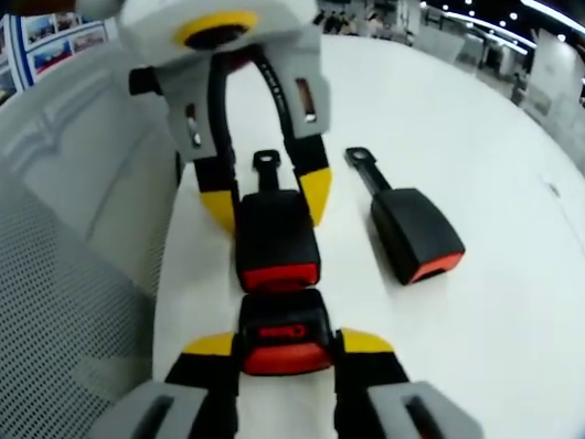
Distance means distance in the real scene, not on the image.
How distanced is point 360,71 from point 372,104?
0.24 meters

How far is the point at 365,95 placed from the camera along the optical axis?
0.36 metres

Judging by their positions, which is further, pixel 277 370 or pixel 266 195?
pixel 266 195

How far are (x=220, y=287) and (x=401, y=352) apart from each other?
0.13 m

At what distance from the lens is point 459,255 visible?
0.412 feet

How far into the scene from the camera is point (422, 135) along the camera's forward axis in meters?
0.28

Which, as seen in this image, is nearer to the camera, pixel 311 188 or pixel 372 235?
pixel 311 188

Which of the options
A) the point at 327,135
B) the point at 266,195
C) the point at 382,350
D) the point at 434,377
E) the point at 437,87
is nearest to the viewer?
the point at 382,350

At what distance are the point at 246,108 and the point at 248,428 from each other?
1.242ft

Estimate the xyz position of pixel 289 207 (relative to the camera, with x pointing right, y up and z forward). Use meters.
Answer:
(-0.002, 0.008, 0.159)

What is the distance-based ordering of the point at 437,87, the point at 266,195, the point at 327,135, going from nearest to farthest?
1. the point at 266,195
2. the point at 327,135
3. the point at 437,87

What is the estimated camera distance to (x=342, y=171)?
22.1cm

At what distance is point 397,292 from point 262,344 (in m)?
0.10

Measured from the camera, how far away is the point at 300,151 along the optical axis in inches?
5.19

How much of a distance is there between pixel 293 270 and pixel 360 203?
0.10m

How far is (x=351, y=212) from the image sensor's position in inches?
7.37

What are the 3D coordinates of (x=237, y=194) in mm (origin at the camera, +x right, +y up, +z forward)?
(-37, 17, 156)

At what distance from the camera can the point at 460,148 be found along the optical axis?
0.26 m

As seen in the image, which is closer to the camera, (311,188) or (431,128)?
(311,188)

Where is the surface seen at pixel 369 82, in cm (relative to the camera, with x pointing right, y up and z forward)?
(16.7, 29.4, 41.9)

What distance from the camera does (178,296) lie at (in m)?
0.14

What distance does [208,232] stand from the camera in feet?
0.59

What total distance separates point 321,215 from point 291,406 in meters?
0.12
